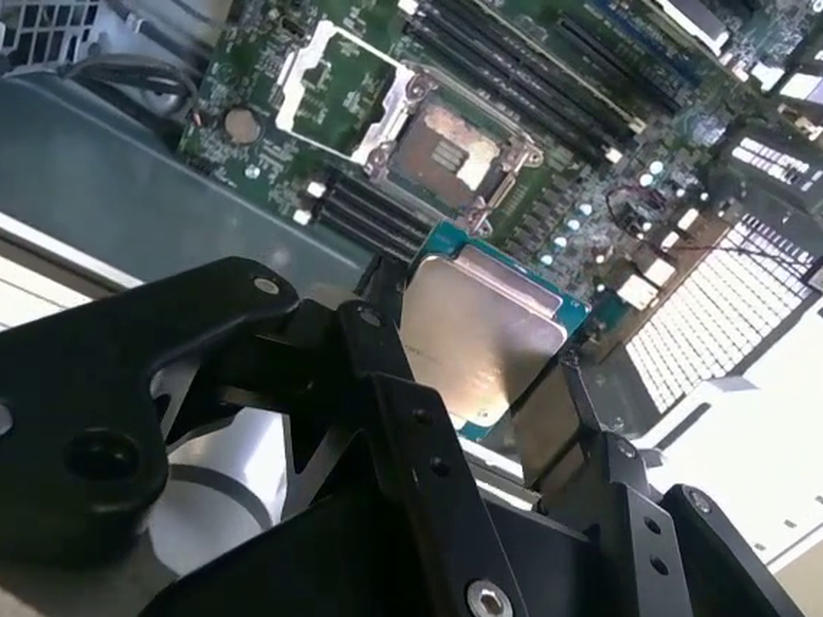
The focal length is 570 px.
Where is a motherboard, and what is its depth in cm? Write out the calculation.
Position in the image: (557, 128)
Edge pixels: (180, 149), (717, 149)
Size in pixels = 717 - 180 = 537 px
Physical size ≈ 33.5 cm
Depth = focal length · physical size / size in pixels = 570 · 33.5 / 537 = 35.6 cm
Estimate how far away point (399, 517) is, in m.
0.071
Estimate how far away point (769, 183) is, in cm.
30.4
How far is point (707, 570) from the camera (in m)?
0.101
